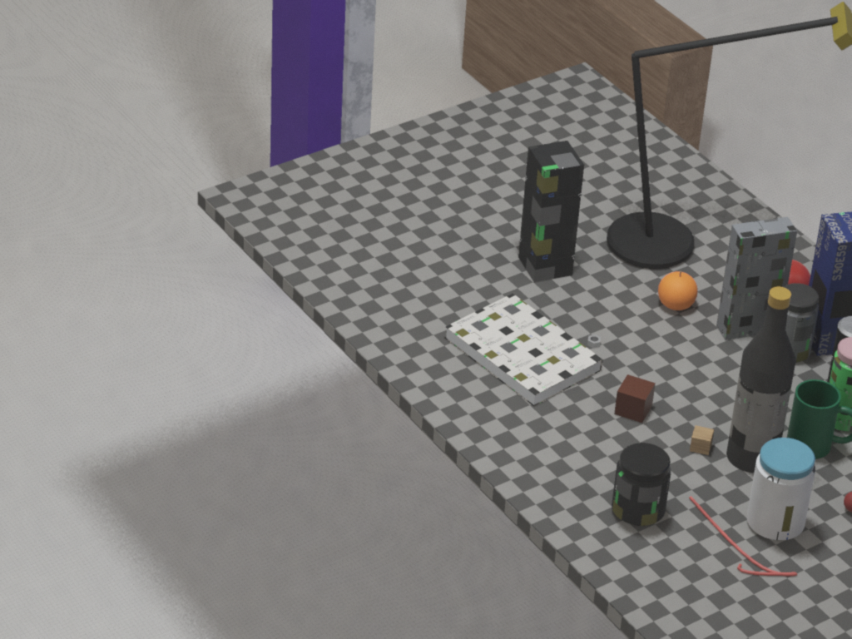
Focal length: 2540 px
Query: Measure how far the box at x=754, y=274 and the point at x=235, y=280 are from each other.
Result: 1.72 m
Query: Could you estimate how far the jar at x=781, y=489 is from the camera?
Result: 3.51 m
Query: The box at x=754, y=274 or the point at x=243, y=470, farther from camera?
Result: The point at x=243, y=470
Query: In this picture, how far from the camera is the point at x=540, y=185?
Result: 3.91 m
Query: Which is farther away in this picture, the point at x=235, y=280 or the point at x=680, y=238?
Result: The point at x=235, y=280
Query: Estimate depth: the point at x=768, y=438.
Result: 3.65 m
